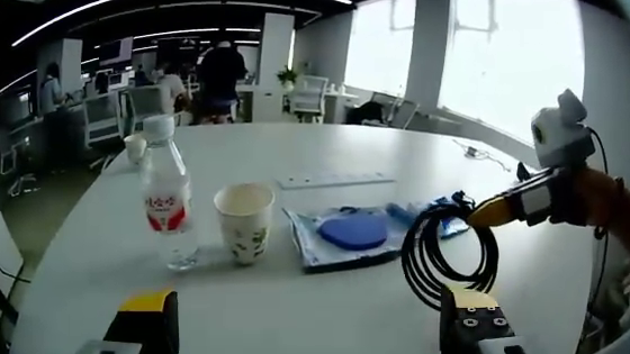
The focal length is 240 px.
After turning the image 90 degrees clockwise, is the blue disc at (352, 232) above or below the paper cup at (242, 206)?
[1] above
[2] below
2
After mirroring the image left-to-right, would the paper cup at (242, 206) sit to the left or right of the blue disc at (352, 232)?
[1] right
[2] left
1
